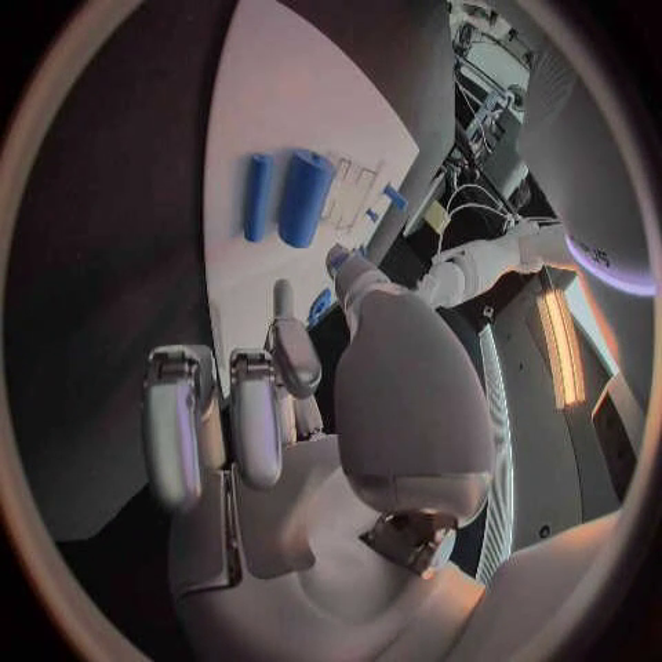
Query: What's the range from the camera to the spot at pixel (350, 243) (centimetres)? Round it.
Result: 33 cm
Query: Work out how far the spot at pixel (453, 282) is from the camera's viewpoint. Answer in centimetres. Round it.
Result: 37 cm
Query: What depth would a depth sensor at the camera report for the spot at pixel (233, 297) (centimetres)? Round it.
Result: 17 cm
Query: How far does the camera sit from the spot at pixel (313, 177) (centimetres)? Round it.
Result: 11 cm
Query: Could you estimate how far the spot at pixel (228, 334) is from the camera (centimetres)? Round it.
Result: 19 cm
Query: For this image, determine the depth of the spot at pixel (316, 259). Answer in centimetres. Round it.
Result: 26 cm
